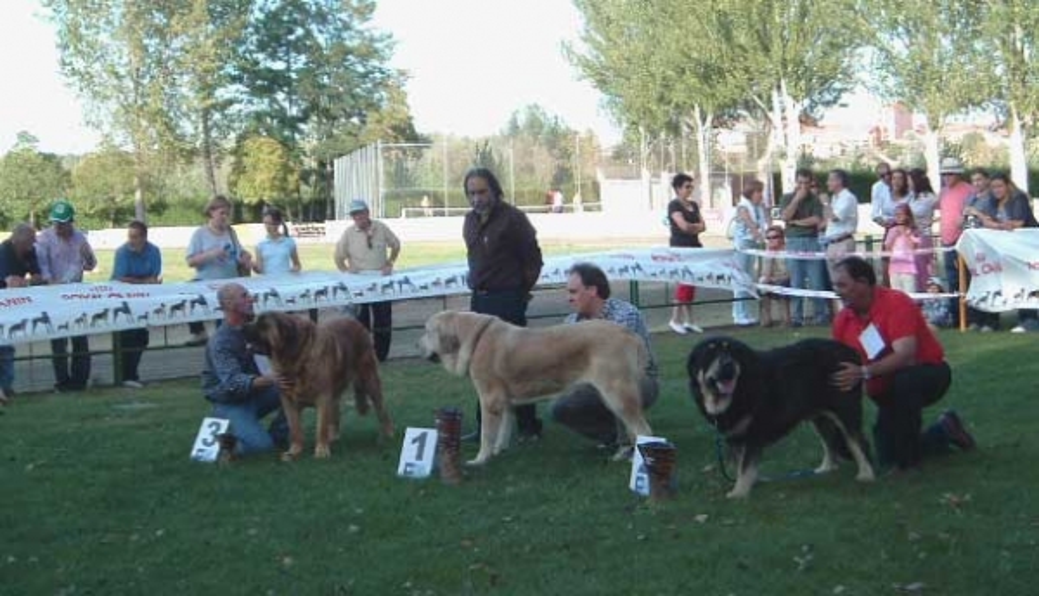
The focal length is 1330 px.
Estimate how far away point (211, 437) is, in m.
8.875
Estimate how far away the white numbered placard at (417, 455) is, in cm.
814.8
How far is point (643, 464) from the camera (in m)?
7.242
